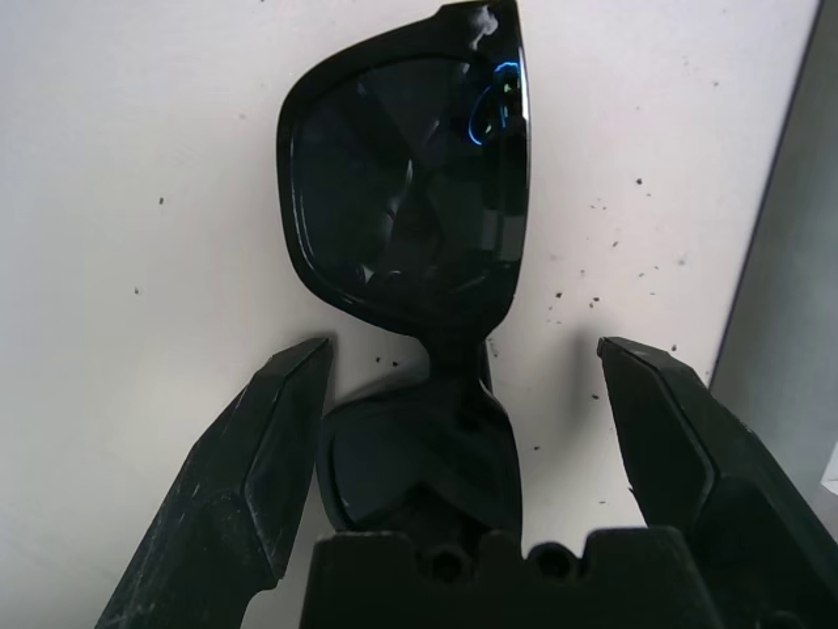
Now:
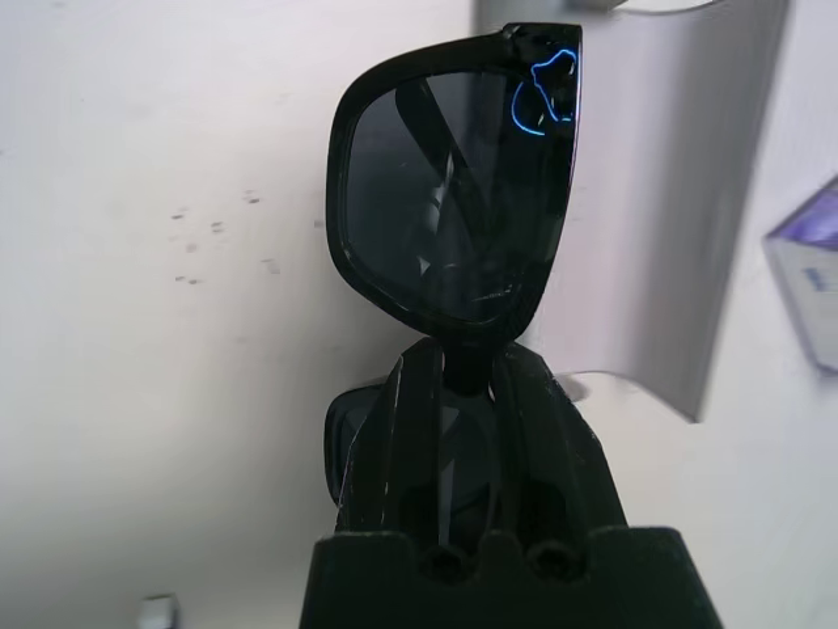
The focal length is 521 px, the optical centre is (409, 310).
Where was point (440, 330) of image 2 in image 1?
moved
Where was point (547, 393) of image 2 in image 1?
on the gripper
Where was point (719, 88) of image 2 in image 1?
out of view
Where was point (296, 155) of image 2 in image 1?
[550, 212]
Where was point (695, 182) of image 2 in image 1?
out of view
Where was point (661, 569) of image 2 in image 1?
on the gripper
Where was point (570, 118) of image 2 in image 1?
on the gripper
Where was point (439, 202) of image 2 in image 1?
moved
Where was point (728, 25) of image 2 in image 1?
out of view
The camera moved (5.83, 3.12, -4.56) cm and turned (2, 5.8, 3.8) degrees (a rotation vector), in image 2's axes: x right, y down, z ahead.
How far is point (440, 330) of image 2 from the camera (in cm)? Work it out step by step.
Match in image 1: it moved, so can't triangulate
Depth ≈ 12.2 cm
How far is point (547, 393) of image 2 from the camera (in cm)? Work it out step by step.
Match in image 1: it moves with the camera, so can't triangulate
Depth ≈ 10.2 cm
